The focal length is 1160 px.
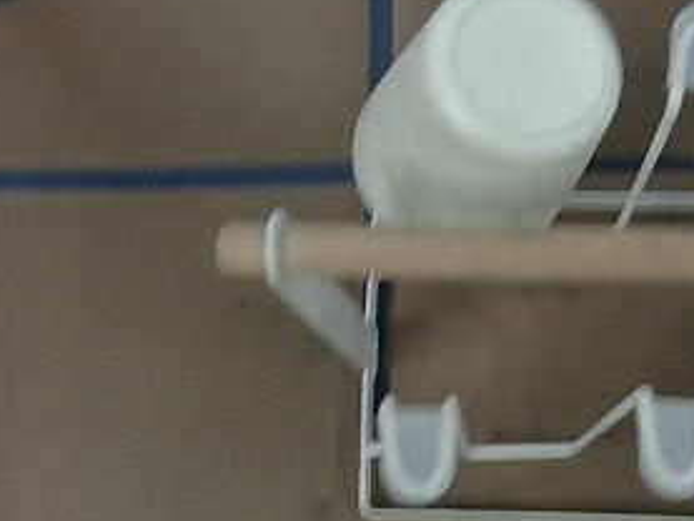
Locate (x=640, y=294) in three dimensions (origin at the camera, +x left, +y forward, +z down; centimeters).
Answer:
(-11.6, 45.2, 1.3)

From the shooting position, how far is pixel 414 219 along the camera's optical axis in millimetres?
366

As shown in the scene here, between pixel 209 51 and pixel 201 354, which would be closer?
pixel 201 354

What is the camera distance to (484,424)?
0.450m

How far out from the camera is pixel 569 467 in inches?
17.32

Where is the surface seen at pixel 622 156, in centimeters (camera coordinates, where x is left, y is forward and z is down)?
(-11.2, 46.8, -4.3)

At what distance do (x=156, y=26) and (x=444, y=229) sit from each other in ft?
0.837

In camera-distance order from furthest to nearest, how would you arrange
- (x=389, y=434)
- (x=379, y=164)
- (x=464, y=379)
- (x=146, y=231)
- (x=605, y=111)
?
(x=146, y=231) > (x=464, y=379) > (x=389, y=434) > (x=379, y=164) > (x=605, y=111)

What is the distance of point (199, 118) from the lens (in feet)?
1.669

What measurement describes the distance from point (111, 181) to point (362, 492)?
173 millimetres

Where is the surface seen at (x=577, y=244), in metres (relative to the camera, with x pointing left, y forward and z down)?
(-0.060, 0.301, -0.004)

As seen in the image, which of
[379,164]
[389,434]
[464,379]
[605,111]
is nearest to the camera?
[605,111]

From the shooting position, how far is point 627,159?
1.535ft

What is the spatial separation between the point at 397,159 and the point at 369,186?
0.086 feet

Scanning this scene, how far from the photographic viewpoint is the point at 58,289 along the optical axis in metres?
0.501

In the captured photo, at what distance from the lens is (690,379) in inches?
17.32

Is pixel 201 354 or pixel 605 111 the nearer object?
pixel 605 111

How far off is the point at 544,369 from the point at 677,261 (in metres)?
0.163

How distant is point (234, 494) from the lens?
1.524 feet

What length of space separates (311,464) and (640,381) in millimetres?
134

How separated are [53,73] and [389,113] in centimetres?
22.8

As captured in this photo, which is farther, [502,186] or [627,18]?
[627,18]

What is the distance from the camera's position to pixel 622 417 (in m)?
0.440
